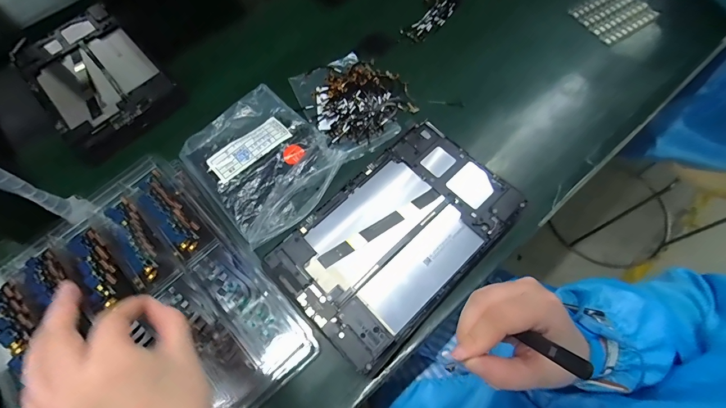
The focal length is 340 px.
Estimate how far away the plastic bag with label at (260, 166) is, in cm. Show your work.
Edges: (224, 111), (307, 215)
Physical size ≈ 15.5 cm
Size in the image = √((307 − 224)² + (215 − 111)²) = 133 px
Depth = focal length × physical size ÷ size in the image = 340 × 15.5 ÷ 133 = 39.6 cm
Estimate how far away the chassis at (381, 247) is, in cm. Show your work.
Edges: (475, 159), (313, 322)
Physical size ≈ 23.5 cm
Size in the image = √((475 − 313)² + (322 − 159)²) = 230 px
Depth = focal length × physical size ÷ size in the image = 340 × 23.5 ÷ 230 = 34.7 cm
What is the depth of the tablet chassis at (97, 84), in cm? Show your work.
Edges: (22, 37), (106, 159)
Physical size ≈ 20.2 cm
Size in the image = √((106 − 22)² + (159 − 37)²) = 148 px
Depth = focal length × physical size ÷ size in the image = 340 × 20.2 ÷ 148 = 46.4 cm
